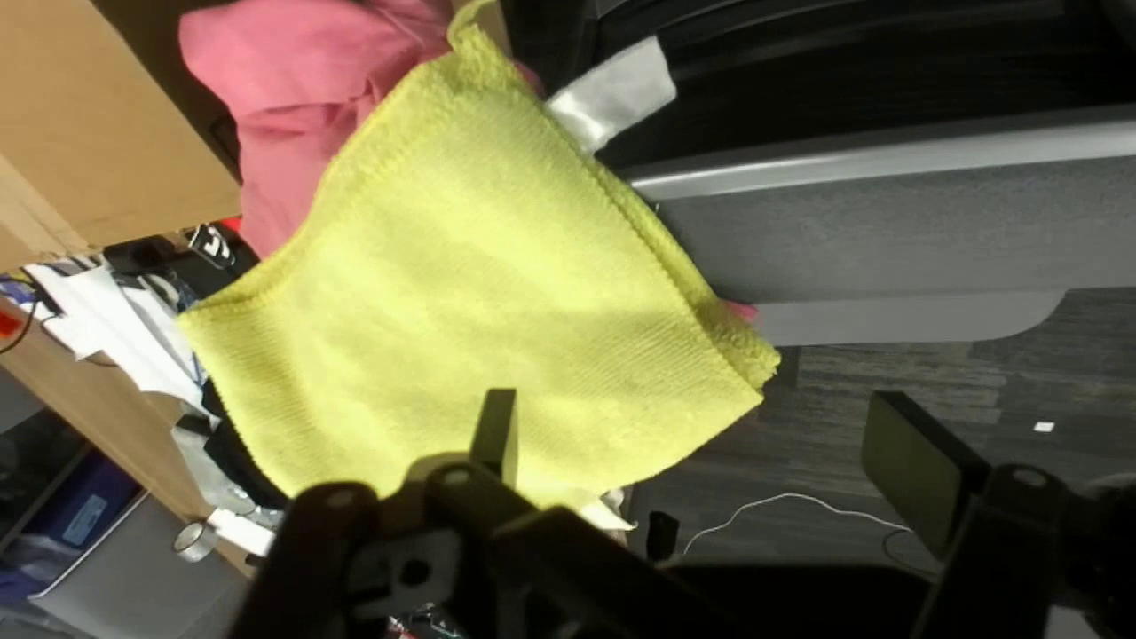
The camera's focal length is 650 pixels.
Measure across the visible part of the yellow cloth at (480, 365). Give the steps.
True size: about 13.5 cm
Edges: (316, 193), (601, 492)
Size in the image = sqrt((601 - 316)^2 + (492 - 193)^2) = 413 px
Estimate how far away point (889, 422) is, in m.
0.148
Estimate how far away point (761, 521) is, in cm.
234.9
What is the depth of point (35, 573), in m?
2.813
